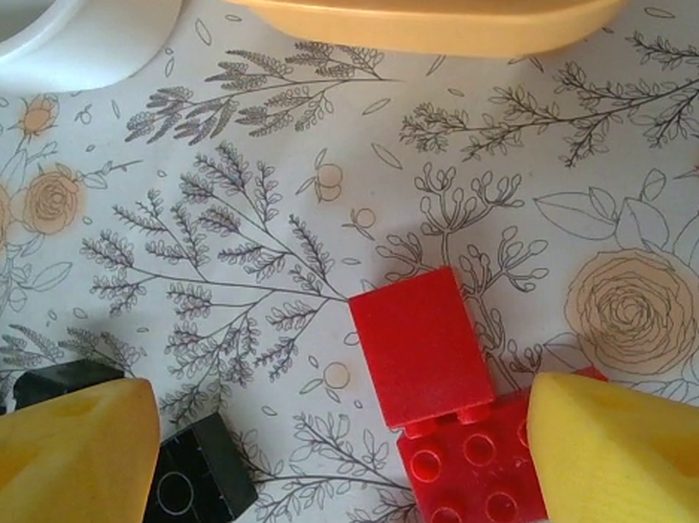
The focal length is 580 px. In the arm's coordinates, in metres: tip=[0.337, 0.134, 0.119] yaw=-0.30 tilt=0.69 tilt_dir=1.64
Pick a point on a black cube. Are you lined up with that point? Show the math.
Black cube: pixel (195, 476)
Spot straight below the gripper: (416, 359)
Offset right in the picture ≈ -0.073 m
Offset up in the picture ≈ -0.037 m
Picture right, in the arm's axes = (cos(yaw), sin(yaw)) = (cos(-0.30), sin(-0.30)) = (0.955, -0.296)
Picture up, in the arm's axes = (-sin(yaw), cos(yaw)) = (0.296, 0.955)
Move = offset right · picture right + offset up · picture up = -0.073 · (0.955, -0.296) + (-0.037) · (0.296, 0.955) = (-0.081, -0.014) m
Target = tip + move = (0.337, 0.134) + (-0.081, -0.014) = (0.256, 0.120) m
Distance to move = √((-0.081)² + (-0.014)²) = 0.082 m
Lined up (within 0.02 m)? 0.082 ≥ 0.02, so no
